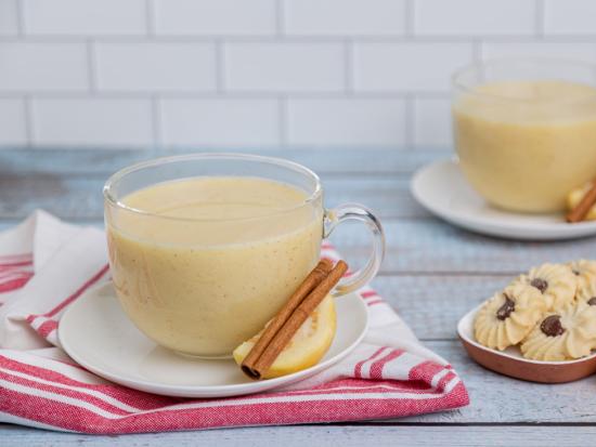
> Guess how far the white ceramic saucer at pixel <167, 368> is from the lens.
About 0.790 m from the camera.
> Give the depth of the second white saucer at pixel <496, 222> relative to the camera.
Depth: 0.994 m.
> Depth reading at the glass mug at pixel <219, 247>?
The glass mug at pixel <219, 247> sits about 0.758 m away.
